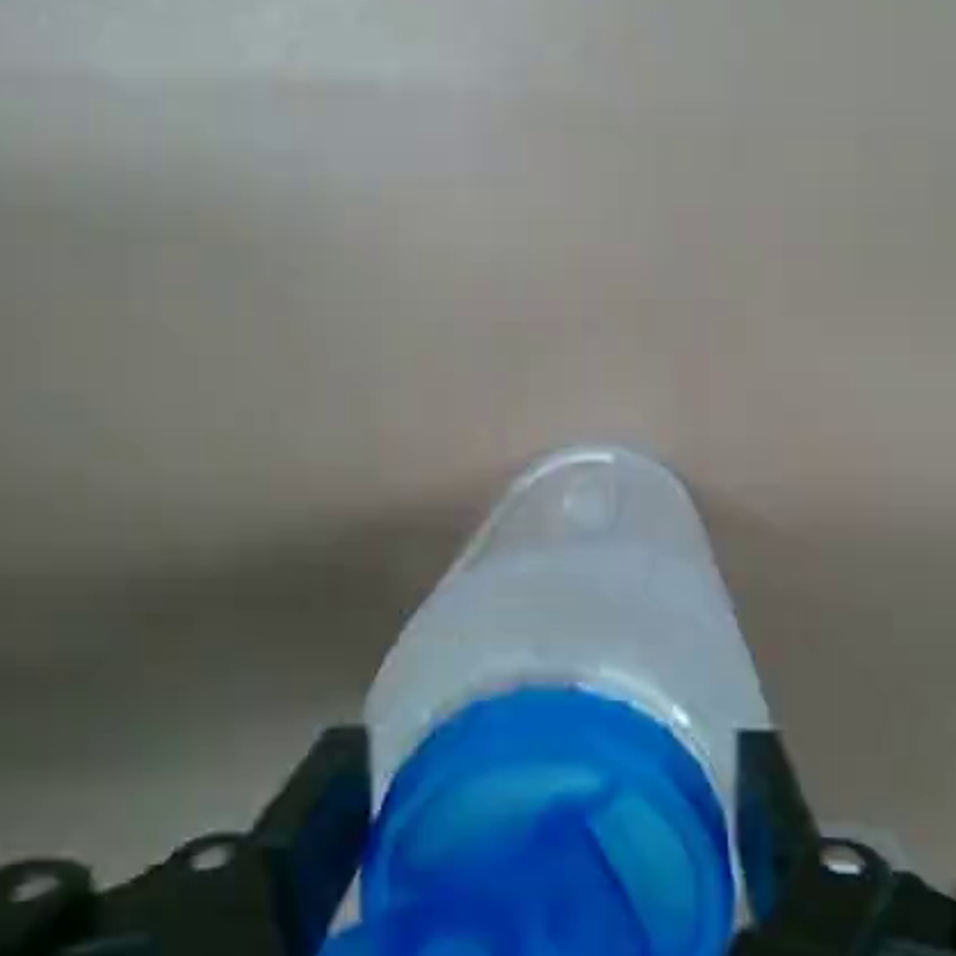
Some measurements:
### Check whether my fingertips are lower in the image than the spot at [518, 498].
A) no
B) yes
B)

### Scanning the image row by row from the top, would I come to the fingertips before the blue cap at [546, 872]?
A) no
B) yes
B)

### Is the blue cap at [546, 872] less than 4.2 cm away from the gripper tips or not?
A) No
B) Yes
B)

